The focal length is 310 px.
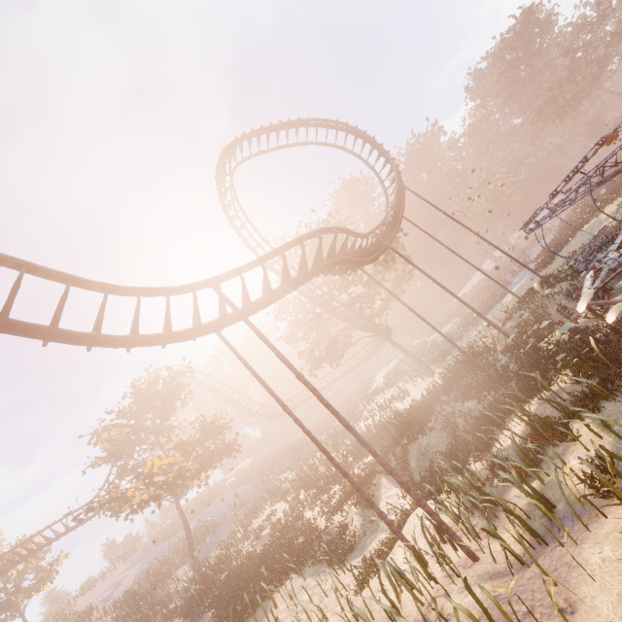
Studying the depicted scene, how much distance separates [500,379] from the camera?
15.3 meters

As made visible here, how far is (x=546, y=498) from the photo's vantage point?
21.3ft

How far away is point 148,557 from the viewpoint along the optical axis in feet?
133

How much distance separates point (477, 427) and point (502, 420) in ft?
7.19

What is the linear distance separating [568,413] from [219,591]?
20321 mm

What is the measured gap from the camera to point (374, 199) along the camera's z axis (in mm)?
75000

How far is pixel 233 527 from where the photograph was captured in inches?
1090

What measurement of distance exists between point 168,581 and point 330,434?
1900 centimetres

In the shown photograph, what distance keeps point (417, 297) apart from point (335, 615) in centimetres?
6496

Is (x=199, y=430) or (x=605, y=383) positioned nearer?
(x=605, y=383)

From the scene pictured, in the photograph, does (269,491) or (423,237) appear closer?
(269,491)

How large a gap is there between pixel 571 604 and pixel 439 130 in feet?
285

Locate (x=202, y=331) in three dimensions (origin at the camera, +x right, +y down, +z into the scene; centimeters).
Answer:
(-329, 63, 945)

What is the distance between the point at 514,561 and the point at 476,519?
87 cm

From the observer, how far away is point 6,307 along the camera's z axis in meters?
6.77

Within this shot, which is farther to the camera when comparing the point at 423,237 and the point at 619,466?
the point at 423,237

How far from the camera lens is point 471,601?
5590 mm

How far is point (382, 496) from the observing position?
15062 millimetres

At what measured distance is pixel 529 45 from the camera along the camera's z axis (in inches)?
1967

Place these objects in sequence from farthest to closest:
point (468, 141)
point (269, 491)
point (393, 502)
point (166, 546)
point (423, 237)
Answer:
point (468, 141) → point (423, 237) → point (166, 546) → point (269, 491) → point (393, 502)

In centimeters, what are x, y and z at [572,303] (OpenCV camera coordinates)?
(1307, -36, 1552)

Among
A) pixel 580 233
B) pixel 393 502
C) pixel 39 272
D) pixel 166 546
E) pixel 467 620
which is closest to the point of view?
pixel 467 620

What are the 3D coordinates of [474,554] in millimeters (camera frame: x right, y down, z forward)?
(3472, 5162, 6594)
